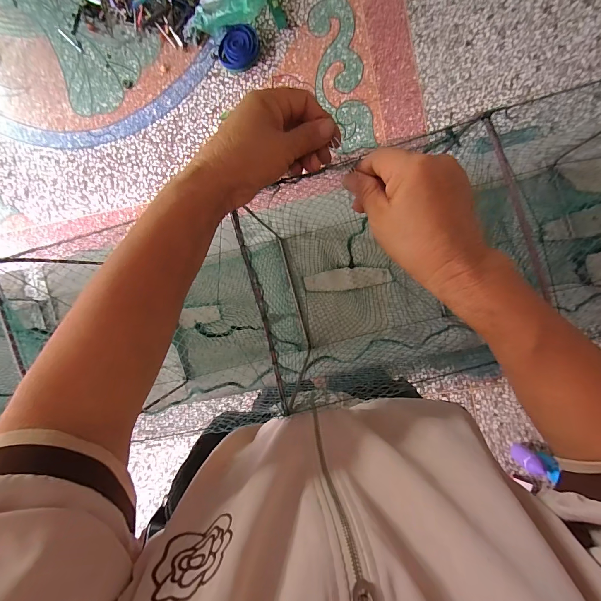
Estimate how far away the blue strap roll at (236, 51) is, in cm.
120.3
